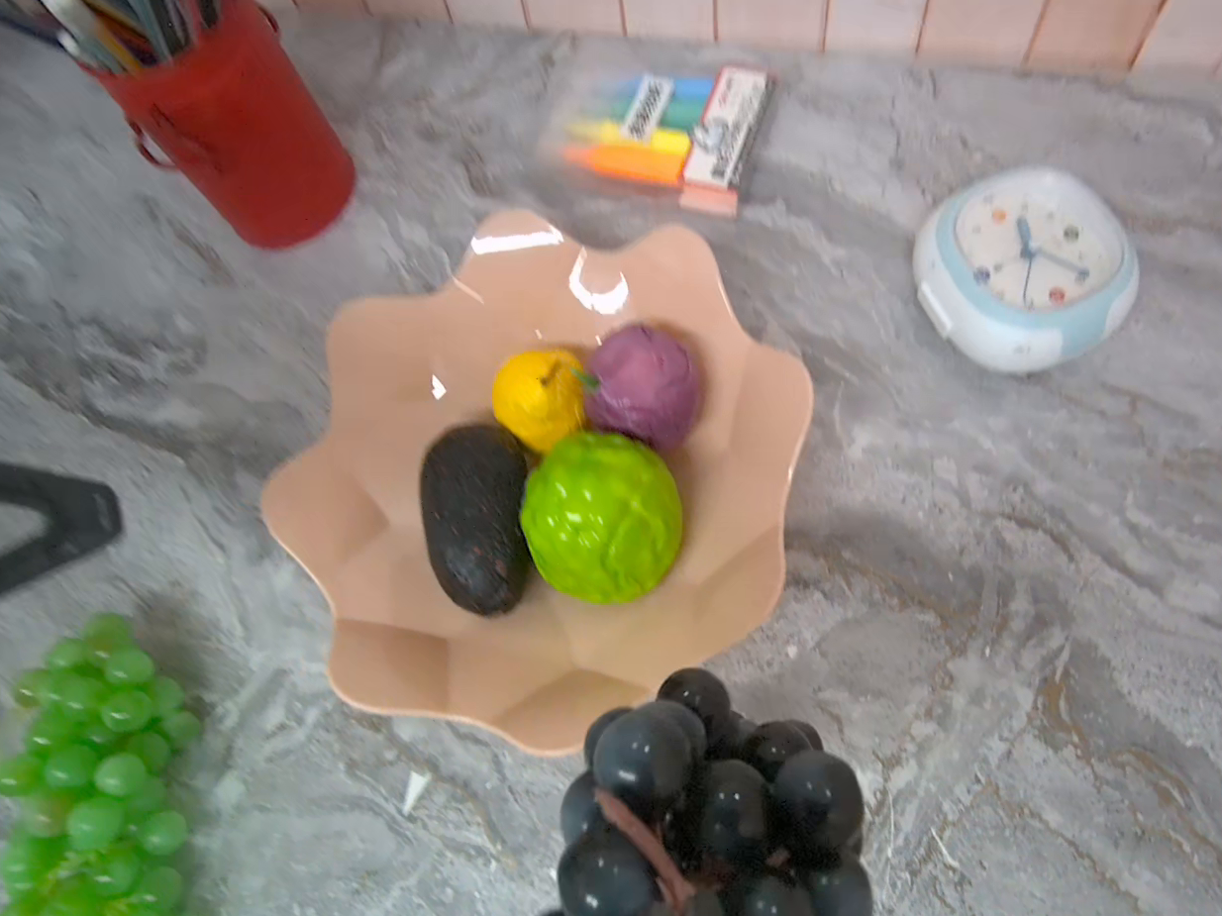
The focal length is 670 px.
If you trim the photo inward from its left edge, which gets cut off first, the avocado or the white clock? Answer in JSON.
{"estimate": "the avocado"}
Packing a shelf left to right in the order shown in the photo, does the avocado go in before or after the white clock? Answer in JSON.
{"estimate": "before"}
